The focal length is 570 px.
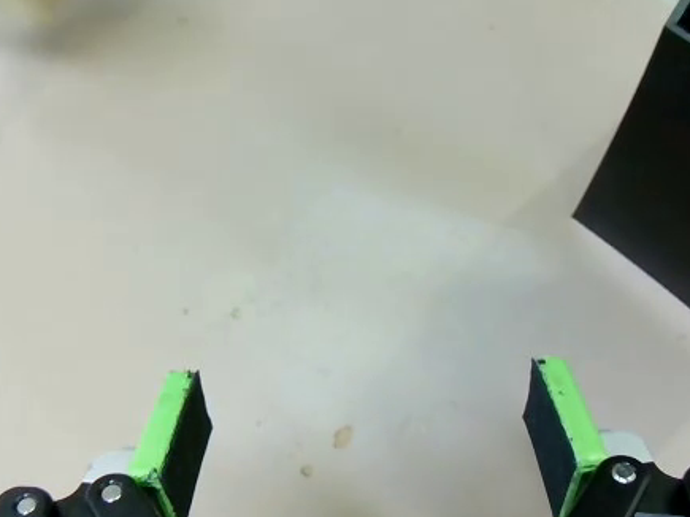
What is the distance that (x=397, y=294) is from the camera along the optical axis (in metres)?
0.264

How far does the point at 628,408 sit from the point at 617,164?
0.110 meters

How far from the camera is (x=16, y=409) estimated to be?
0.902 ft

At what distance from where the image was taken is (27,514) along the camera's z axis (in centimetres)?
8.7

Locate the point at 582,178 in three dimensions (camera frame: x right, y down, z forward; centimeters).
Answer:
(11.7, -3.9, 26.7)

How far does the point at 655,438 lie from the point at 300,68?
10.38 inches

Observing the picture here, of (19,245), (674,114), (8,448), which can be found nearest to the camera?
(674,114)

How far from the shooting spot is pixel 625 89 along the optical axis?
0.278 m

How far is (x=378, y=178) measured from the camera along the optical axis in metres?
0.283

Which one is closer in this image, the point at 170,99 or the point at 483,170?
the point at 483,170

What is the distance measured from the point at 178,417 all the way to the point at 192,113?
9.01 inches

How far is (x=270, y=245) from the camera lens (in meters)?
0.281

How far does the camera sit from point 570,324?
0.810ft

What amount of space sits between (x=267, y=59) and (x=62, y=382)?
213mm

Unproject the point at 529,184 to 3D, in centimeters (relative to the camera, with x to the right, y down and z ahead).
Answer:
(9.0, -3.5, 27.0)

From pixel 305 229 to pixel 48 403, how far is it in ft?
0.546

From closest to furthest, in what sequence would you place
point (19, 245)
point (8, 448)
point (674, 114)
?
point (674, 114) → point (8, 448) → point (19, 245)

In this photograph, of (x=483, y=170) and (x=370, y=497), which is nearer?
(x=370, y=497)

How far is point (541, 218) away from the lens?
0.866 feet

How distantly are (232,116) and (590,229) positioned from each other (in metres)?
0.197

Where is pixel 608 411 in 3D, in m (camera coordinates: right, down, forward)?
(0.117, 0.069, 0.232)

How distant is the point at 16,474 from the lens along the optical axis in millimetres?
263
